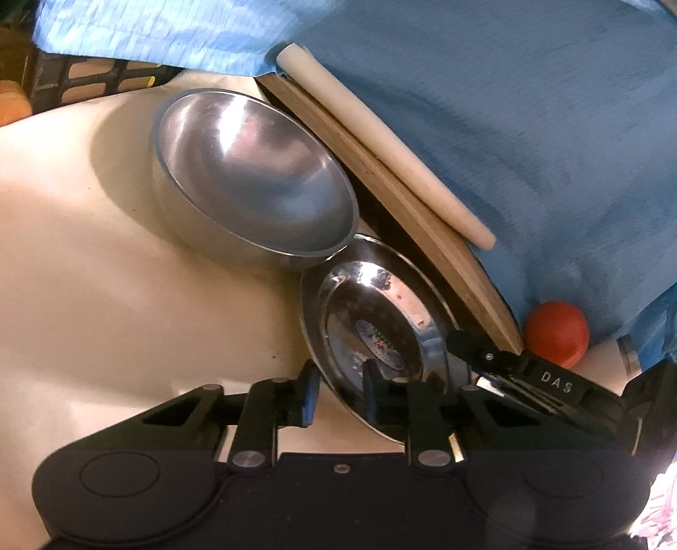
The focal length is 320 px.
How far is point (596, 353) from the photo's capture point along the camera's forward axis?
24.4cm

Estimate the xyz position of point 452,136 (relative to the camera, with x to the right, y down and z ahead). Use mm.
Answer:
(91, -127, 227)

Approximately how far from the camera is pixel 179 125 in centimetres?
13.0

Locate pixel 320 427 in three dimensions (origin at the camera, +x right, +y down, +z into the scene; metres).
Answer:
(-0.011, 0.074, 0.160)

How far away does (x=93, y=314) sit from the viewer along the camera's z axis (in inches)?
3.94

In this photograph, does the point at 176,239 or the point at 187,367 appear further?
the point at 176,239

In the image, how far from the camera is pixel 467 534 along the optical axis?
37mm

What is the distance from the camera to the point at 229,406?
8.9cm

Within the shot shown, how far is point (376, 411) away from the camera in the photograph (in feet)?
0.33

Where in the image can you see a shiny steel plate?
(381, 313)

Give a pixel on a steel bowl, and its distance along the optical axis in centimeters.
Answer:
(253, 178), 18.2 centimeters

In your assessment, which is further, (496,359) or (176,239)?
(496,359)

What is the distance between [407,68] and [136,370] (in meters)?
0.25

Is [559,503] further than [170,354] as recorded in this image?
No

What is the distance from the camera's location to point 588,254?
0.24 metres

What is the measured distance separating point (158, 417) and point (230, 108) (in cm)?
17.0

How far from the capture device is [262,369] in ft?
0.50

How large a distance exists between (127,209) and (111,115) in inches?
2.42

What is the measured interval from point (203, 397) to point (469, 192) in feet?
0.86
